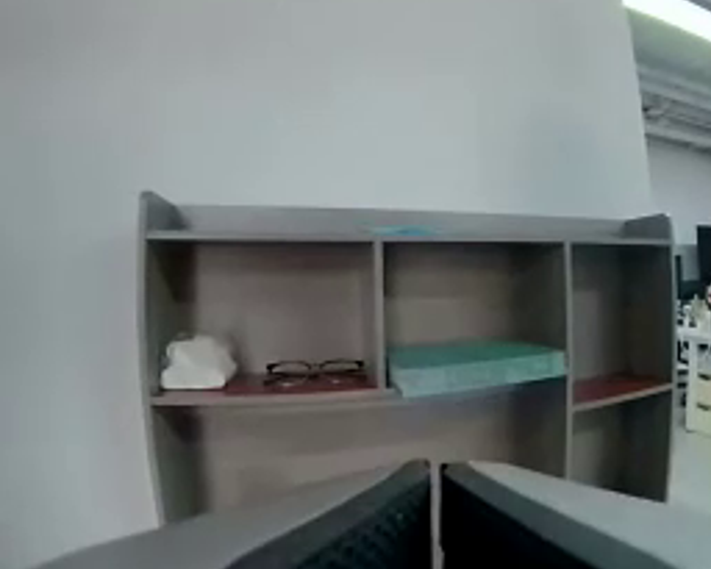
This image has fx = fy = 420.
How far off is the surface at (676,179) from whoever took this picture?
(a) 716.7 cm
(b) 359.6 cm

b

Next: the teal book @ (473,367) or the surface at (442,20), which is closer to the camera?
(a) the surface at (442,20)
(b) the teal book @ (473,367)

b

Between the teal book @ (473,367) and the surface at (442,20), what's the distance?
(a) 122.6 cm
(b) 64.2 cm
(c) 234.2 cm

b

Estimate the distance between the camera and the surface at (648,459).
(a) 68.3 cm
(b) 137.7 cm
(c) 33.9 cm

a

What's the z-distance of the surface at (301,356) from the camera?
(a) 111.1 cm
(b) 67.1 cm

b

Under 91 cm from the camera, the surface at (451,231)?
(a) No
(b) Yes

b

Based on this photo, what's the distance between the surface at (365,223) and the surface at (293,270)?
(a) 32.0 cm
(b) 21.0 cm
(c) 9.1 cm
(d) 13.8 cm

d

